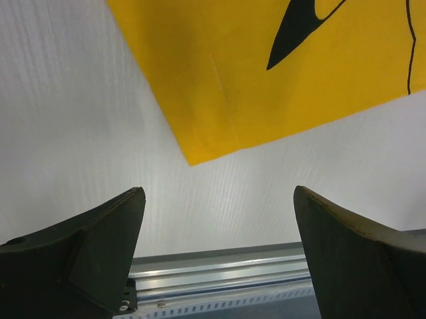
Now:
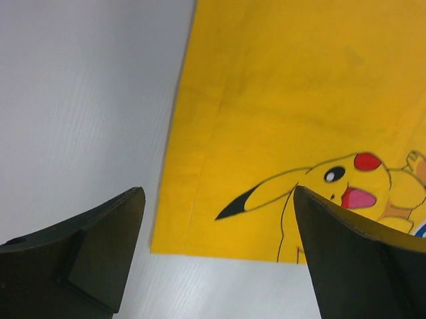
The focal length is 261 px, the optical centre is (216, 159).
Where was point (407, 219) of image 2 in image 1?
out of view
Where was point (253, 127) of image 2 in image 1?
out of view
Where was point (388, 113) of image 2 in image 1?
out of view
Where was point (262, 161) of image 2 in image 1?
out of view
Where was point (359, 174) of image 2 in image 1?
out of view
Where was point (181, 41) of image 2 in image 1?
out of view
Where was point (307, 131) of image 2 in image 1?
out of view
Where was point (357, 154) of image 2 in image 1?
out of view
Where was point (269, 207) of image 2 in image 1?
out of view
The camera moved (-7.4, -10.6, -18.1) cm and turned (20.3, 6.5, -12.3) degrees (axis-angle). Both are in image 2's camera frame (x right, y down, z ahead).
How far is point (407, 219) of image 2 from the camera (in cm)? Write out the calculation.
In image 1: out of view, so can't triangulate
Depth by eye ≈ 38.7 cm
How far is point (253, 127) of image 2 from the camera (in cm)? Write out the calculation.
In image 1: out of view, so can't triangulate
Depth by eye ≈ 28.5 cm
